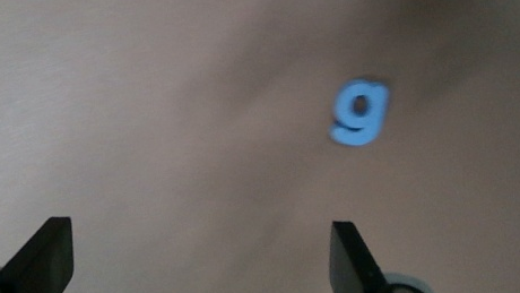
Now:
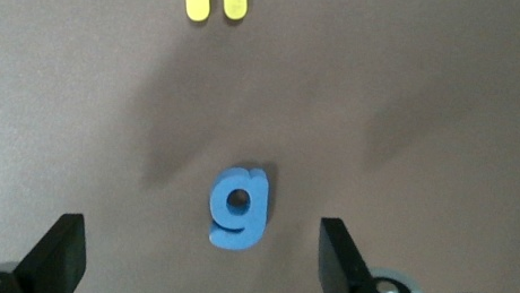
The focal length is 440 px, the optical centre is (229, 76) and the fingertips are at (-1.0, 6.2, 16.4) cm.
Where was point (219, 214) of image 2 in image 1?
[342, 115]
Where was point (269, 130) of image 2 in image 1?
[392, 49]
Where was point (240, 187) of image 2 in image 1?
[363, 93]
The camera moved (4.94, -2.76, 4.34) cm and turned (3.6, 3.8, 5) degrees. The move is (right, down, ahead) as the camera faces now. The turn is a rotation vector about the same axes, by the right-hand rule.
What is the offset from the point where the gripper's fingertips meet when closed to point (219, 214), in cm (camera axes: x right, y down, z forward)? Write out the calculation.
Match in image 1: (342, 115)
Lens distortion: small
With the camera's turn undone = (342, 115) rotated by (-3.6, -3.8, -5) degrees = (316, 134)
Shift in x = 316 - 219 = 97 px
Pixels from centre = 316 - 229 = 87 px
Depth = (focal length * move right - pixels from centre * move ahead) / shift = (440 * 4.94 - 87 * 4.34) / 97 = (2173.6 - 377.58) / 97 = 1796.02 / 97 = 18.5 cm
Right of the camera = (x - centre x) * depth / focal length = (219 - 229) * 18.5 / 440 = -0.4 cm
Down from the camera = (y - centre y) * depth / focal length = (214 - 76) * 18.5 / 440 = 5.8 cm
Offset = (right, down, depth) - fingertips = (-0.4, 5.8, 18.5) - (-1.0, 6.2, 16.4) = (0.6, -0.4, 2.1) cm
Would the fingertips close on that exact spot? no
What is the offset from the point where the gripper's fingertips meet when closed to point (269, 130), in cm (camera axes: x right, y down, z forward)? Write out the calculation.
Match in image 1: (392, 49)
Lens distortion: small
With the camera's turn undone = (392, 49) rotated by (-3.6, -3.8, -5) degrees = (358, 64)
Shift in x = 358 - 269 = 89 px
Pixels from centre = 358 - 229 = 129 px
Depth = (focal length * move right - pixels from centre * move ahead) / shift = (440 * 4.94 - 129 * 4.34) / 89 = (2173.6 - 559.86) / 89 = 1613.74 / 89 = 18.1 cm
Right of the camera = (x - centre x) * depth / focal length = (269 - 229) * 18.1 / 440 = 1.6 cm
Down from the camera = (y - centre y) * depth / focal length = (130 - 76) * 18.1 / 440 = 2.2 cm
Offset = (right, down, depth) - fingertips = (1.6, 2.2, 18.1) - (-1.0, 6.2, 16.4) = (2.6, -4.0, 1.7) cm
Would the fingertips close on that exact spot? no
